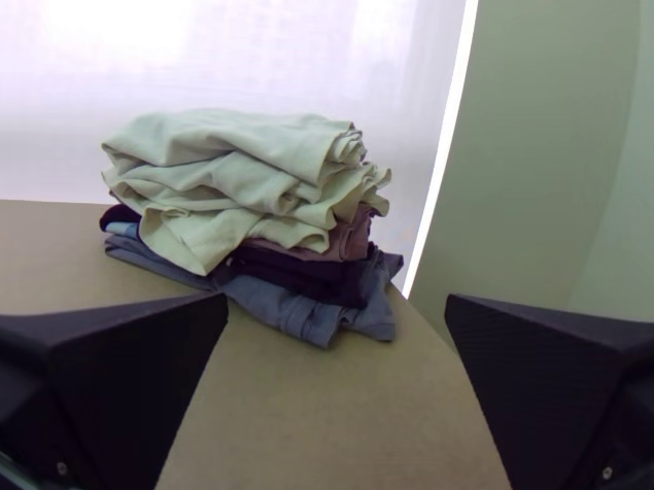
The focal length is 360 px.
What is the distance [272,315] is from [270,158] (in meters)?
0.132

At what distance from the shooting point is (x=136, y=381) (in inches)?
2.40

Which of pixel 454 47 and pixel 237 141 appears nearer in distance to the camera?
pixel 237 141

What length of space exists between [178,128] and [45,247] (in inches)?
9.19

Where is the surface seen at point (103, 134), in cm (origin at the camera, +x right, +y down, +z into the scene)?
(-38.3, -17.9, 49.3)

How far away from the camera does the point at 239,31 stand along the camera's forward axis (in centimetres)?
50.1

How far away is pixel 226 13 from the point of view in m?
0.479

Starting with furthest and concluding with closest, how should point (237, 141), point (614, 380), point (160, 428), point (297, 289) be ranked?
point (297, 289) > point (237, 141) > point (160, 428) > point (614, 380)

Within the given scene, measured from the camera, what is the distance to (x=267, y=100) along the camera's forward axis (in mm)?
573

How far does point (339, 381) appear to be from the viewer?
262 millimetres

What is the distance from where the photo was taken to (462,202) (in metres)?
0.777

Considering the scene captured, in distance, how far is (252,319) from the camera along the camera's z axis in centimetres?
31.3

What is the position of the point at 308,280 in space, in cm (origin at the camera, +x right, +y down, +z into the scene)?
(-1.7, 3.2, 31.6)

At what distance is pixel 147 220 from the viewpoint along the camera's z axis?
0.332 m

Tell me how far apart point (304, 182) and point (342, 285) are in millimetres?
98

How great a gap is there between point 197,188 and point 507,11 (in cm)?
72.9

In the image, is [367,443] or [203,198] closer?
[367,443]

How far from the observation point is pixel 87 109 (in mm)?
464

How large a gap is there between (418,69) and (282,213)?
53.3 cm

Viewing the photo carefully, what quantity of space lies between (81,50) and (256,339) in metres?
0.544

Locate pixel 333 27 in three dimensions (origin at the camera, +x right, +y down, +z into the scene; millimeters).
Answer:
(9, -388, 547)

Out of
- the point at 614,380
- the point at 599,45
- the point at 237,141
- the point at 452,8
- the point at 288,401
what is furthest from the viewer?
the point at 452,8

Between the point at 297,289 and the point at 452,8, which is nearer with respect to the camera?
the point at 297,289
